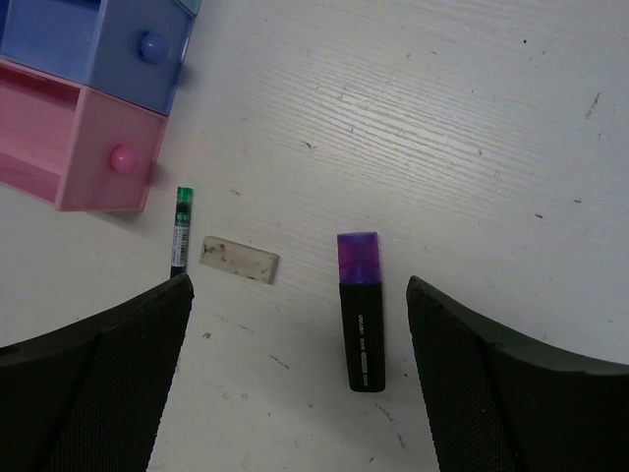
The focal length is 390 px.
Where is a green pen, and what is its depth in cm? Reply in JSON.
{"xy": [184, 194], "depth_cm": 28.0}
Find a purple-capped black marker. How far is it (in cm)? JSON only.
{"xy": [359, 261], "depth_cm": 24.5}
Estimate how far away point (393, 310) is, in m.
0.254
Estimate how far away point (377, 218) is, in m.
0.253
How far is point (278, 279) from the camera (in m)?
0.273
